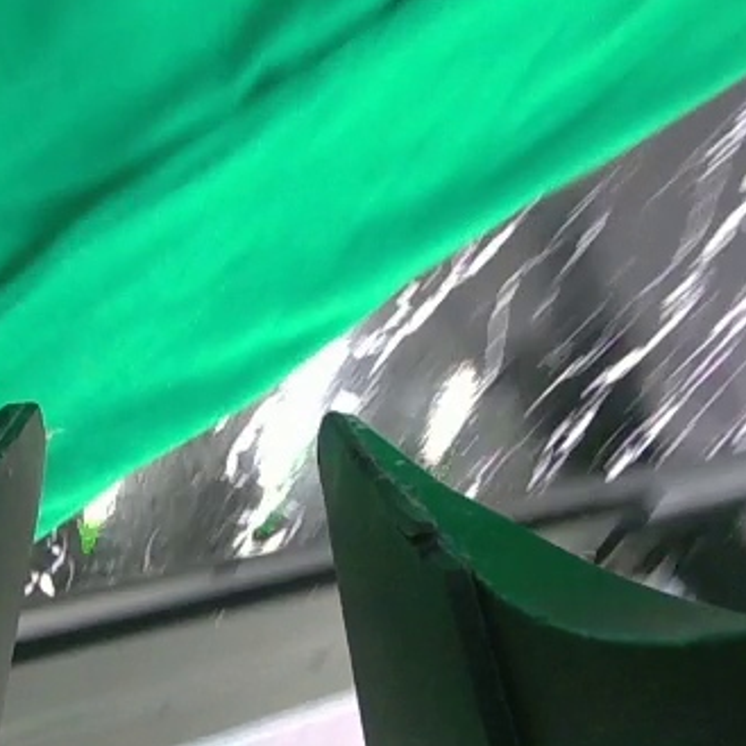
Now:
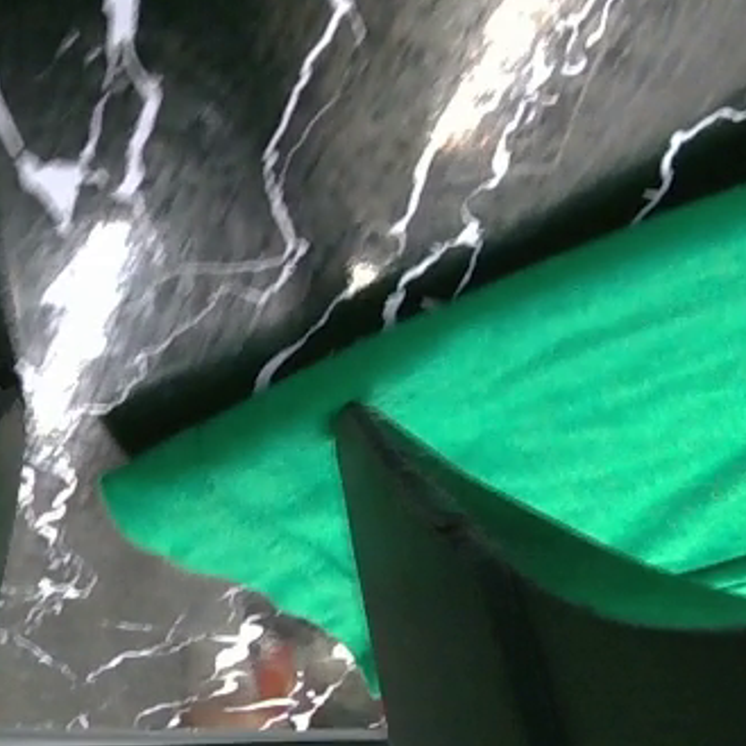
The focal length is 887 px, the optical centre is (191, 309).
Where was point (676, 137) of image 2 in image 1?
out of view
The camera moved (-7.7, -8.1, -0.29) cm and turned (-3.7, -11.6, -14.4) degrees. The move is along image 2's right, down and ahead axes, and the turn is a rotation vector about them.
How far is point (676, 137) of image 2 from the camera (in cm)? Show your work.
In image 1: out of view, so can't triangulate
Estimated depth ~ 11.8 cm
